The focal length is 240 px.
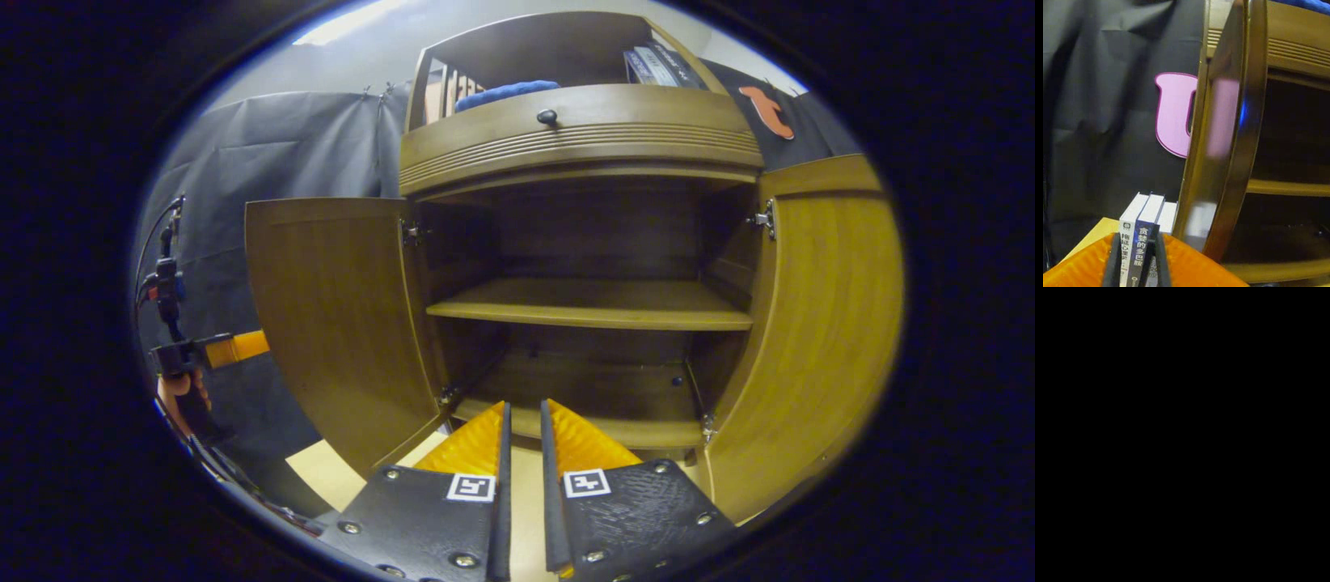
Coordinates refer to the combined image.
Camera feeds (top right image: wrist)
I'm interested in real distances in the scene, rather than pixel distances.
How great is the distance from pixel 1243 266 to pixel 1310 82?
53.3 cm

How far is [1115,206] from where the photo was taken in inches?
31.90

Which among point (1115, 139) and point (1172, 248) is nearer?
point (1172, 248)

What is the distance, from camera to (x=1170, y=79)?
2.294 ft

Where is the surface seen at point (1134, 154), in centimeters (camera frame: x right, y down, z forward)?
(-17.2, 4.1, 76.1)

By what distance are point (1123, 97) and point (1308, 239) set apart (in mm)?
839

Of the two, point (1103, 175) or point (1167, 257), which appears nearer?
point (1167, 257)

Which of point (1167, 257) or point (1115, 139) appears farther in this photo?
point (1115, 139)

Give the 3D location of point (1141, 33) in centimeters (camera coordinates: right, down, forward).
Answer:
(-13.1, -39.4, 65.8)

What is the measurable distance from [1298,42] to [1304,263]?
643 mm

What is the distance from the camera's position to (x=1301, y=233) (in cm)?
73.4

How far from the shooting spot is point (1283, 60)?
13.26 inches

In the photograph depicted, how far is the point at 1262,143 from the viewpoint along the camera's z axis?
0.712m

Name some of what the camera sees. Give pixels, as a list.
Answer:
- table (1095,236)

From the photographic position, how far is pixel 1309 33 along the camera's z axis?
33.0 centimetres

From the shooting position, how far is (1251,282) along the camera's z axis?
1.587ft

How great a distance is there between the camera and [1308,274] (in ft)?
1.601

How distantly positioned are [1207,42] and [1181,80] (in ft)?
1.186
